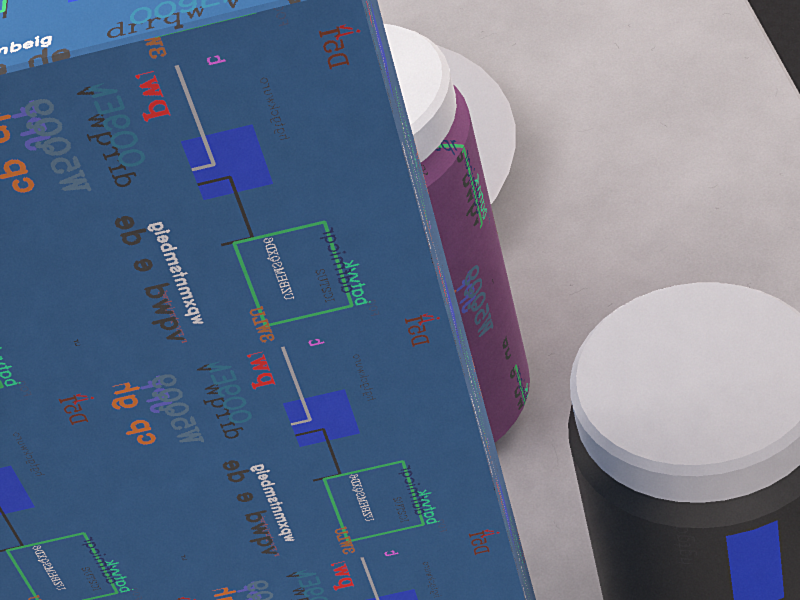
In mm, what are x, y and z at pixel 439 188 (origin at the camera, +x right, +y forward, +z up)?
(12, 522, 34)

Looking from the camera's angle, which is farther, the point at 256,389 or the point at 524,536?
the point at 524,536

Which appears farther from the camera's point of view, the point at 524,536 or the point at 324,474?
the point at 524,536

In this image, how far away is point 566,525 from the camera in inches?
22.80

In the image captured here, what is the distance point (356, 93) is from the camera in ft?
1.007

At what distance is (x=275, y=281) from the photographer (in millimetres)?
336

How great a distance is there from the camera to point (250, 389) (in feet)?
1.169

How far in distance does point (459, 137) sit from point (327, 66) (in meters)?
0.229

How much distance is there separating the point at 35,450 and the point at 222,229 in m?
0.072

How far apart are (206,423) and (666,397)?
0.476 ft

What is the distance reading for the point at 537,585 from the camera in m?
0.565

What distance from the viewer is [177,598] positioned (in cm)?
40.2

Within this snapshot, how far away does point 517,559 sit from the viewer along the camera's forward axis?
431 millimetres

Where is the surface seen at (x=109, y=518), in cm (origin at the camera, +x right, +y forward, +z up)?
(-6.4, 37.9, -4.8)

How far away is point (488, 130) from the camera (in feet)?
2.315

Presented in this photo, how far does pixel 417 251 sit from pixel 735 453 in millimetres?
140

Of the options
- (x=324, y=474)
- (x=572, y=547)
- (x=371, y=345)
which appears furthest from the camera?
(x=572, y=547)

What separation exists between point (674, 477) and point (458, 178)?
13.2 cm

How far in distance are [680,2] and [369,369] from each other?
0.453m

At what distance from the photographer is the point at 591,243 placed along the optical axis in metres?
0.671

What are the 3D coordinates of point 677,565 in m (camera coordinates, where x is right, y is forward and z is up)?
(0.074, 0.463, -0.071)

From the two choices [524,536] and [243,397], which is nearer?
[243,397]

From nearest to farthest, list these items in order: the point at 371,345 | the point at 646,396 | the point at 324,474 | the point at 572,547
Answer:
the point at 371,345 → the point at 324,474 → the point at 646,396 → the point at 572,547
